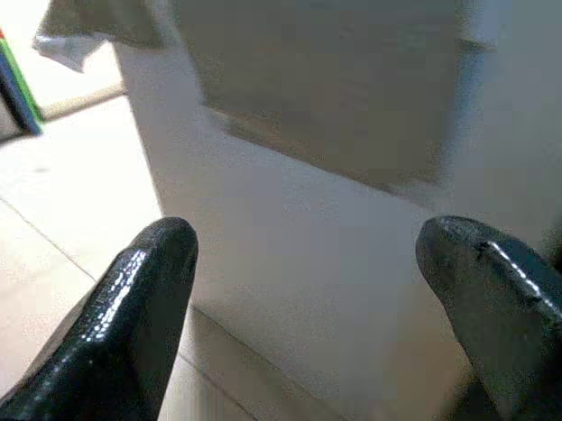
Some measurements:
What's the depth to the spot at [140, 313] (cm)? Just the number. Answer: 6.5
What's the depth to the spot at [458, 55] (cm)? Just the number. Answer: 27.2
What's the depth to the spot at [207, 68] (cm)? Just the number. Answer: 46.4
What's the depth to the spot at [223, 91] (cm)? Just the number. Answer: 46.8
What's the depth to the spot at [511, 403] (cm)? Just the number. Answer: 7.2
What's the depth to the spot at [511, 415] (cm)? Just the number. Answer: 7.2
